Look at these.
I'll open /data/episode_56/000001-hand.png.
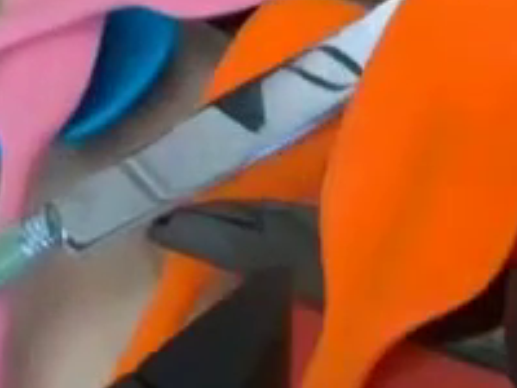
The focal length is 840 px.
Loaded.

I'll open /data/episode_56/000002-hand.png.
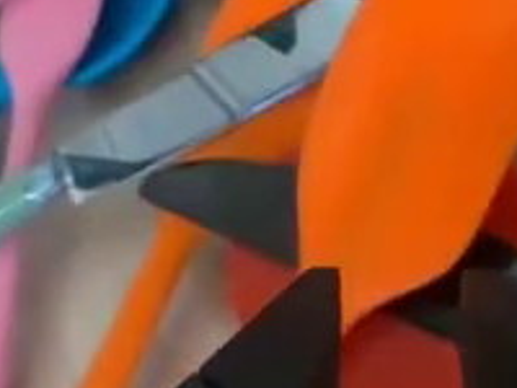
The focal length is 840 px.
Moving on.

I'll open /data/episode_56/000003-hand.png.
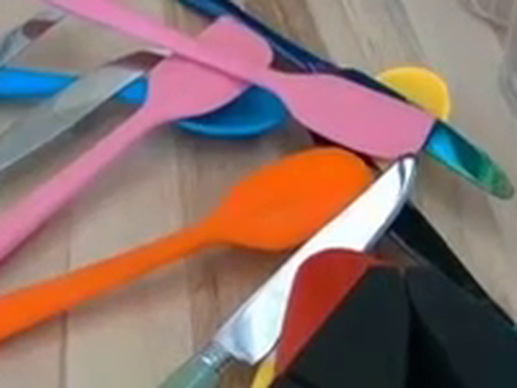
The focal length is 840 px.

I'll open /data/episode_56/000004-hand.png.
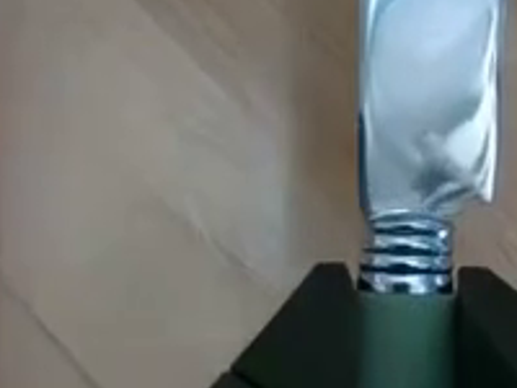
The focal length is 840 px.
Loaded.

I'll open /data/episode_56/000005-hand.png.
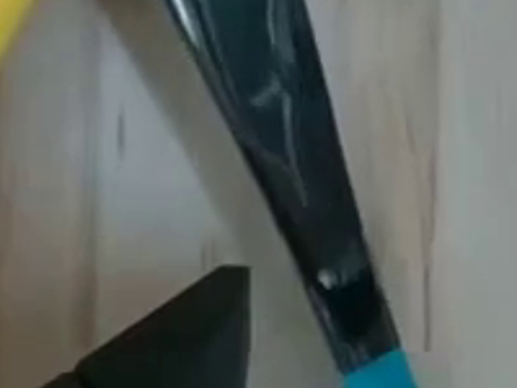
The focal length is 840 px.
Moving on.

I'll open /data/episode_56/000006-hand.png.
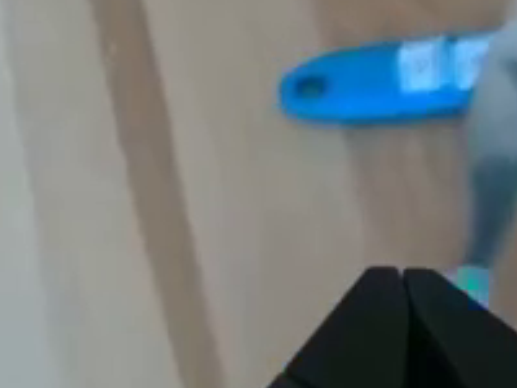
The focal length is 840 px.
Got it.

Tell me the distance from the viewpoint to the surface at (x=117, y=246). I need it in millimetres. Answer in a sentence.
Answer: Its depth is about 219 mm.
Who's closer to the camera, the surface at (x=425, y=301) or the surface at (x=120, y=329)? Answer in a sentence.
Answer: The surface at (x=425, y=301) is nearer the lens.
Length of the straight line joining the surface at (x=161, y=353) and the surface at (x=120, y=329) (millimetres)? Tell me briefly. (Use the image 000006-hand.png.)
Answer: ~13 mm
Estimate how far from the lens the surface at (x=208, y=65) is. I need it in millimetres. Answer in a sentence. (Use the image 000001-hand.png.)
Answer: The surface at (x=208, y=65) sits about 231 mm away.
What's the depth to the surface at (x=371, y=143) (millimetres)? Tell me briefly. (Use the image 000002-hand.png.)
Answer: 143 mm from the camera.
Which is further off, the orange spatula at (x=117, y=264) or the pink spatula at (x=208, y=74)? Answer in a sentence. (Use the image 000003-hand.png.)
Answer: I think the pink spatula.
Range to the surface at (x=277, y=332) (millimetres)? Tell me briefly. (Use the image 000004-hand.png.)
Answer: Approximately 84 mm.
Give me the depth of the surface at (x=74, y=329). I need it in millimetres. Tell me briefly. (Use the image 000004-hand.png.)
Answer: 125 mm from the camera.
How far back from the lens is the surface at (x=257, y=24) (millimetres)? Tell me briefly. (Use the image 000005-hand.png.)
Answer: Approximately 107 mm.
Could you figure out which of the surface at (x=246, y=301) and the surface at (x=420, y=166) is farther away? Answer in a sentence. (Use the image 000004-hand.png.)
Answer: It would be the surface at (x=246, y=301).
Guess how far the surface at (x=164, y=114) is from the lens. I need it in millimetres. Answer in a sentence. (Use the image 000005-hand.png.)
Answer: Its depth is about 116 mm.
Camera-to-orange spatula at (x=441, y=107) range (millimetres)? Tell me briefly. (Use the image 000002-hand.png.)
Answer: Around 135 mm.
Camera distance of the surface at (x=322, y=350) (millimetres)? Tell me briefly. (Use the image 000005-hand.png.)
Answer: 127 mm from the camera.
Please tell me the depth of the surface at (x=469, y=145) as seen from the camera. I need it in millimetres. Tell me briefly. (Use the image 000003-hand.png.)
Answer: Somewhere near 359 mm.
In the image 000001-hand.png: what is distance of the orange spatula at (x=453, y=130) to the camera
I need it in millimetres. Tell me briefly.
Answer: Estimated at 140 mm.
